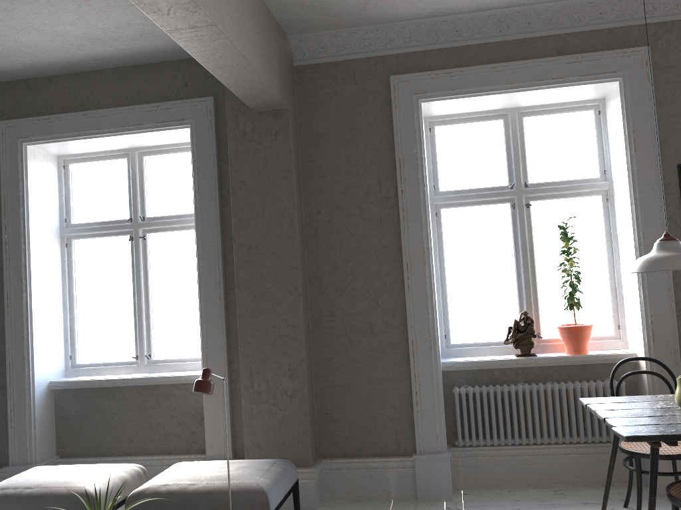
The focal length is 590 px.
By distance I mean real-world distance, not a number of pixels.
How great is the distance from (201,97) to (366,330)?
214 centimetres

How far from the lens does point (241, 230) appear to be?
4.13 metres

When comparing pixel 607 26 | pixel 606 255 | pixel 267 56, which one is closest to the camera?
pixel 267 56

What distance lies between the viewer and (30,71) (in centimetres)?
451

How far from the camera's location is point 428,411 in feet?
13.3

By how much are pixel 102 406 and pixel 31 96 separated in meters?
2.50

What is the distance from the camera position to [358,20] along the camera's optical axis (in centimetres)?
404

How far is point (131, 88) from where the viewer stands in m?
4.52

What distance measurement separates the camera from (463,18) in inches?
161

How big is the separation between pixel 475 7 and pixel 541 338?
238 cm

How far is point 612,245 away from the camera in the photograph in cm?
435

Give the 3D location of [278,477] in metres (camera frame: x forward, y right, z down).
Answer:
(3.35, -0.49, 1.27)

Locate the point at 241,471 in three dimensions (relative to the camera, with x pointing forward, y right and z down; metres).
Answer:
(3.36, -0.71, 1.24)

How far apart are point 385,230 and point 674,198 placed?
6.39 feet

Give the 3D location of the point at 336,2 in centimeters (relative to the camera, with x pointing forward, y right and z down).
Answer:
(377, -19, -161)

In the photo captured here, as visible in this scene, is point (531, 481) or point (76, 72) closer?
point (531, 481)

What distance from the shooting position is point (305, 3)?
3748mm

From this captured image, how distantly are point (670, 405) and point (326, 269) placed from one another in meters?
2.31

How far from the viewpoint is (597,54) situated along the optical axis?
402 centimetres

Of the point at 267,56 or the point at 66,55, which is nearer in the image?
the point at 267,56

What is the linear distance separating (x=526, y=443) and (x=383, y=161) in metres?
2.23

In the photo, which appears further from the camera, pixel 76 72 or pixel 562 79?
pixel 76 72

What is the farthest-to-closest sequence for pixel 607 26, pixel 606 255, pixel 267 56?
1. pixel 606 255
2. pixel 607 26
3. pixel 267 56
